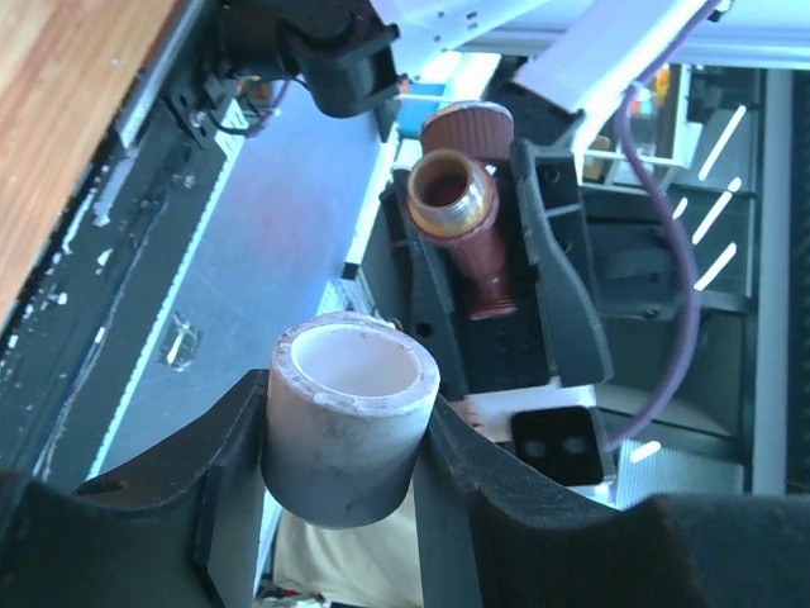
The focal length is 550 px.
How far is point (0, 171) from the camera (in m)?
0.300
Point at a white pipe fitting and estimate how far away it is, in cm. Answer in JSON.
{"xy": [353, 374], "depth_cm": 11.9}
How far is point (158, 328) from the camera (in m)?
0.459
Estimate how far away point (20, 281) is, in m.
0.326
